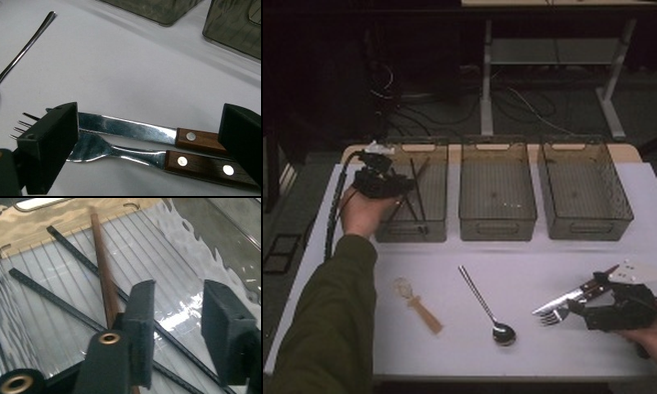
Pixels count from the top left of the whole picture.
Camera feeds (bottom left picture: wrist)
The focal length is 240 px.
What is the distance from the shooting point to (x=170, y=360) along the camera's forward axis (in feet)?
0.593

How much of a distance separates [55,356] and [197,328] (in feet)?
0.365

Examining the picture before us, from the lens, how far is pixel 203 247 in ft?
0.634

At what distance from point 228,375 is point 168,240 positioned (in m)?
0.178

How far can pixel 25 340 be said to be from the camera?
17.0cm

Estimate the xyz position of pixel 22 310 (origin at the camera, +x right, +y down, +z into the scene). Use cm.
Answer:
(-8.6, 1.2, 20.3)

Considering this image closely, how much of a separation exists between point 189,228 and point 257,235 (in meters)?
0.055

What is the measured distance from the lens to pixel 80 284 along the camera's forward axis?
0.706 feet

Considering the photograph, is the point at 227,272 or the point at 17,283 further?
the point at 17,283

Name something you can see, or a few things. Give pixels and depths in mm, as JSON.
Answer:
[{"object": "chopsticks", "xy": [99, 263], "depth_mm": 224}]

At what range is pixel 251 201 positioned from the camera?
6.53 inches

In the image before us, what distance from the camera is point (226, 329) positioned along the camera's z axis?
0.251 feet

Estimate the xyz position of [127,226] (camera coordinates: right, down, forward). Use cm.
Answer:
(-0.3, -7.4, 25.0)

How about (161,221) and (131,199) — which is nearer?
(161,221)

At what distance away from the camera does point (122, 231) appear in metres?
0.246

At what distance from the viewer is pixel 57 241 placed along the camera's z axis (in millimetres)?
239

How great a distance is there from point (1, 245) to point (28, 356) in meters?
0.130

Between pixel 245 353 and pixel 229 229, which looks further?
pixel 229 229
